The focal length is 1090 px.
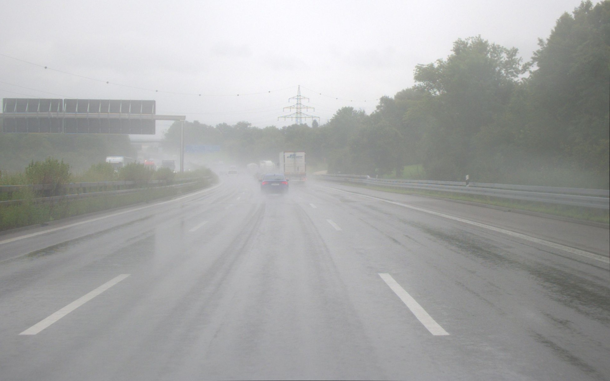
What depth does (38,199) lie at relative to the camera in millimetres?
31542

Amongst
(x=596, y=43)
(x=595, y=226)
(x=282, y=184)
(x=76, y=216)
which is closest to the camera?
(x=595, y=226)

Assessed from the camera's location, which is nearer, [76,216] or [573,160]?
[76,216]

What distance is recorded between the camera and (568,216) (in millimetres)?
33157

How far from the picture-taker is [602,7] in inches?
3087

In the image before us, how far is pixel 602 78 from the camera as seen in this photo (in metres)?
71.2

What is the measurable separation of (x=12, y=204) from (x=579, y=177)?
34.3 meters

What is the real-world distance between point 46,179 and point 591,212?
17.7 meters

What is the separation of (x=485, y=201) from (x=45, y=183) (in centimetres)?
1976

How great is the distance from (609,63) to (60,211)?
47585mm

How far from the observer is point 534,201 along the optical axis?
41.0 m

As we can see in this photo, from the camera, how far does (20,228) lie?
28.8 metres

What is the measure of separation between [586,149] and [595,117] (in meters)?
9.36

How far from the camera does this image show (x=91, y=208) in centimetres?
3864

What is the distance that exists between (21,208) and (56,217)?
13.9 feet

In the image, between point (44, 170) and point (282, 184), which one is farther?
point (282, 184)

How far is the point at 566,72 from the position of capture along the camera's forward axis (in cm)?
7919

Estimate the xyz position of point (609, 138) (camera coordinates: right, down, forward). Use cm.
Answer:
(1900, -295, 6739)

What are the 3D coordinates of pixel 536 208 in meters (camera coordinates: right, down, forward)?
(8.16, 0.76, 38.00)

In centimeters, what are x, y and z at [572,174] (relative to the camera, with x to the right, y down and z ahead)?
(1461, -67, 5897)

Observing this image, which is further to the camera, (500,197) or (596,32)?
(596,32)

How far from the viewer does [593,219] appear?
100 ft

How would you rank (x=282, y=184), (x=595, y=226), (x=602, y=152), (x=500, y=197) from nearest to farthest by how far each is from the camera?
(x=595, y=226) < (x=500, y=197) < (x=602, y=152) < (x=282, y=184)
